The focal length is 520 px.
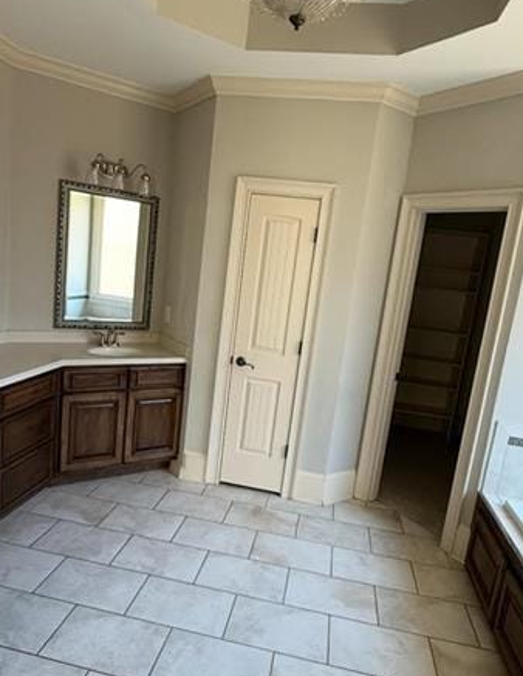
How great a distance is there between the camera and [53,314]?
359cm

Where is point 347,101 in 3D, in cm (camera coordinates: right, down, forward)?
(51, -143, 316)

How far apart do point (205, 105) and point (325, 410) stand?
2.19 m

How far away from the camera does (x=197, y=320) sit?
11.6 feet

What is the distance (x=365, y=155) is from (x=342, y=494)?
2277 millimetres

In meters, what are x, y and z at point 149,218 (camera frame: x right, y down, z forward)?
(-0.83, -0.87, 3.80)

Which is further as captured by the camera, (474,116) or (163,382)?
(163,382)

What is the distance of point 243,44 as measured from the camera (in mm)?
2782

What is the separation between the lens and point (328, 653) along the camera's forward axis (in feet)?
7.24

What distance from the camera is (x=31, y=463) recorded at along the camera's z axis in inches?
118

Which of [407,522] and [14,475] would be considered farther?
[407,522]

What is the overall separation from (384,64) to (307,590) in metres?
2.80

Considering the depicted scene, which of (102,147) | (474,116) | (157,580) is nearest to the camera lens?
(157,580)

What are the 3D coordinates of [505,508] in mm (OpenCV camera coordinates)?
(1239, 871, 2639)

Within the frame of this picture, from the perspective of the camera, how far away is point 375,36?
107 inches

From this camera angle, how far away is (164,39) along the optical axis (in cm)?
276

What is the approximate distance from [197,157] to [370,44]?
1325 millimetres

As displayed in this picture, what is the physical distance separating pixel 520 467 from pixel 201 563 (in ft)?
5.92

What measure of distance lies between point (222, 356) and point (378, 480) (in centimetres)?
145

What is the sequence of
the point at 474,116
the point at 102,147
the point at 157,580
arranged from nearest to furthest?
the point at 157,580, the point at 474,116, the point at 102,147

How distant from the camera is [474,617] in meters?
2.56

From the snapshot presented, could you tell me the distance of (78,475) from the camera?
11.3 feet

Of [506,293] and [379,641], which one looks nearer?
[379,641]
